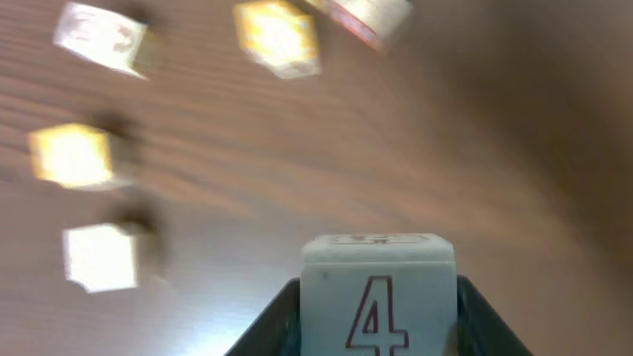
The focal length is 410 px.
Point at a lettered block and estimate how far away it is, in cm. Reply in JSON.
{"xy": [377, 278], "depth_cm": 8.1}
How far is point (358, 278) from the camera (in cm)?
8.0
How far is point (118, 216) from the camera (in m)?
0.273
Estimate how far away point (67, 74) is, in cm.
28.4
